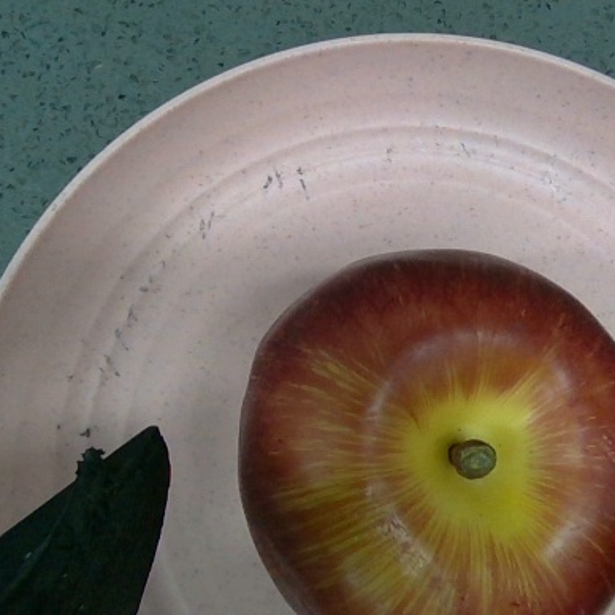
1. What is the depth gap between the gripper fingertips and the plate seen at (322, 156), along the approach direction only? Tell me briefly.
About 4.2 inches.
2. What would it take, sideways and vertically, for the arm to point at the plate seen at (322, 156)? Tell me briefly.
0.9 inches left and 0.9 inches up.
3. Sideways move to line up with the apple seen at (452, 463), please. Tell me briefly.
Best guess: 0.1 inches right.
